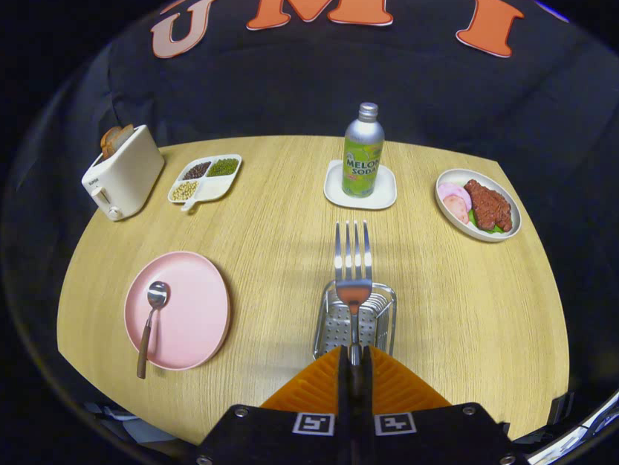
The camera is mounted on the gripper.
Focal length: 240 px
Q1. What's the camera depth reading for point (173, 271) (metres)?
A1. 0.362

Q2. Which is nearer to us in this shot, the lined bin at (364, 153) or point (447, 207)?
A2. not visible

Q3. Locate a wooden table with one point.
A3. (469, 322)

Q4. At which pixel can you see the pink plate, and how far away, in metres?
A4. (194, 315), 0.317 metres

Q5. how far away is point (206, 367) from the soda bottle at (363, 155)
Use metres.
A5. 0.428

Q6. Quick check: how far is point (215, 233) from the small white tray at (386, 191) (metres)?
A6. 0.335

